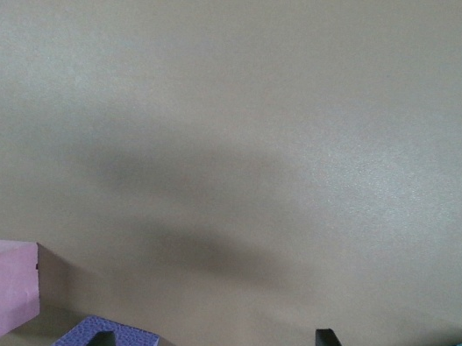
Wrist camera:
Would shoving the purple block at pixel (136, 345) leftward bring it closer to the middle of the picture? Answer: No.
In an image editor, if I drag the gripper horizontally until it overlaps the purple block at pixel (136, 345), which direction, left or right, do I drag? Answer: Left.
